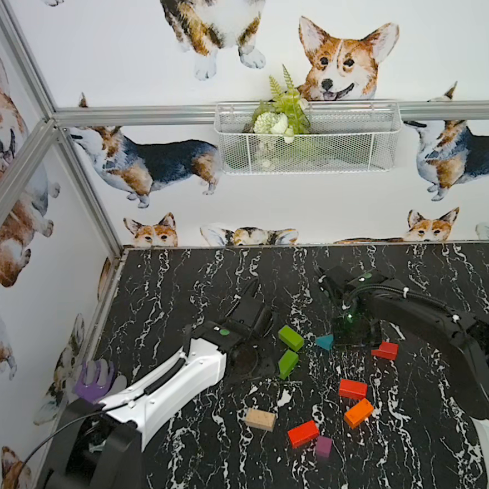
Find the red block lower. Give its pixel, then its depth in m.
(300, 435), 0.856 m
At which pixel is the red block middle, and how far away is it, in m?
(349, 389), 0.923 m
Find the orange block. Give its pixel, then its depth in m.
(360, 413), 0.888 m
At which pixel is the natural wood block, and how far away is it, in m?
(262, 420), 0.877 m
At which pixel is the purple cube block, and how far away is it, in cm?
(325, 444), 86.2 cm
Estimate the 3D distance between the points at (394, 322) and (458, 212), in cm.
68.3
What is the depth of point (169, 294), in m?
1.135
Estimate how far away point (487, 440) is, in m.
0.622
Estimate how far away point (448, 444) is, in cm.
86.8
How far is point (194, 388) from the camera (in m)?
0.558
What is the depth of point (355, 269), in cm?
119.1
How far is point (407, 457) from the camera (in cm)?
85.4
